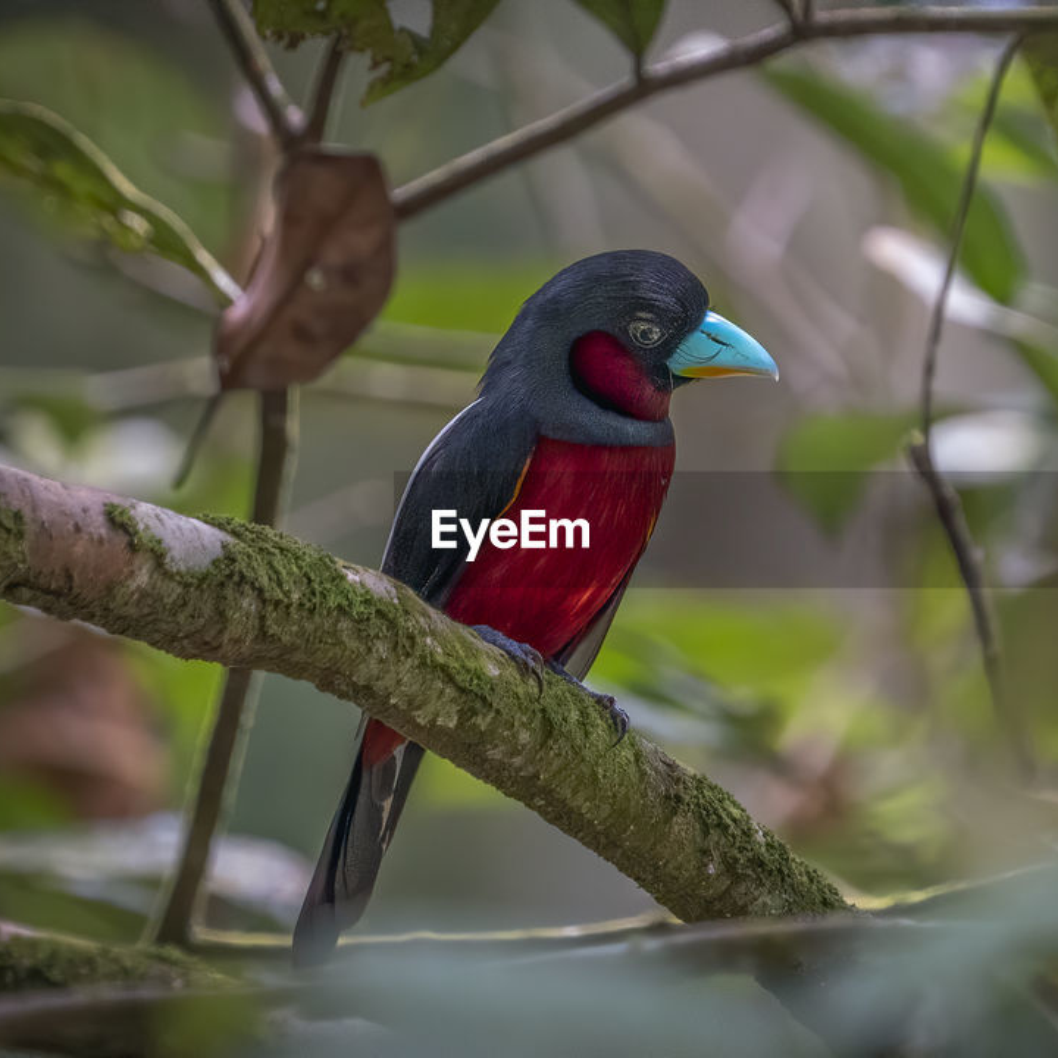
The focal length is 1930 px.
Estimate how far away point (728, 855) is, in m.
0.462
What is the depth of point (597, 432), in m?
0.499
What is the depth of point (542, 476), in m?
0.500
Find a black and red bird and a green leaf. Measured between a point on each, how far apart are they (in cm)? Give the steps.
Black and red bird: at (548, 466), depth: about 49.9 cm
Green leaf: at (9, 160), depth: about 51.6 cm
Offset in the image plane: about 16.7 cm
Depth offset = 51.6 - 49.9 = 1.7 cm
Straight-line distance = sqrt(offset in the image plane^2 + depth offset^2) = sqrt(16.7^2 + 1.7^2) = 16.8 cm
